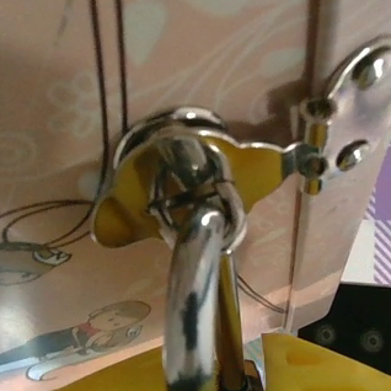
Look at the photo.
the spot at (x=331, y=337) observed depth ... 19 cm
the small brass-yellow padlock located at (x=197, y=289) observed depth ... 5 cm
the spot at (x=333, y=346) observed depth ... 19 cm
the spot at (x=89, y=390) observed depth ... 7 cm
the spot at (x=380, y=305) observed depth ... 18 cm
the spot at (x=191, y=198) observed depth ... 6 cm
